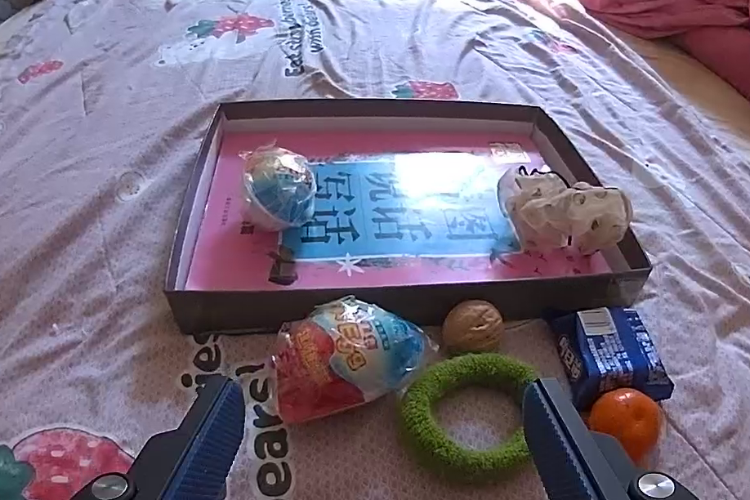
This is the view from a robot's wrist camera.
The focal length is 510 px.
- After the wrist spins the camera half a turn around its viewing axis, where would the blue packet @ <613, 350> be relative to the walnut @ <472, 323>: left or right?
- left
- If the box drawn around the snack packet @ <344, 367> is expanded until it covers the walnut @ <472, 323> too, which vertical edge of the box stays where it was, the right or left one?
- left
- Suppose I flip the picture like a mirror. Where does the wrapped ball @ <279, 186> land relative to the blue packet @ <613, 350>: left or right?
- right
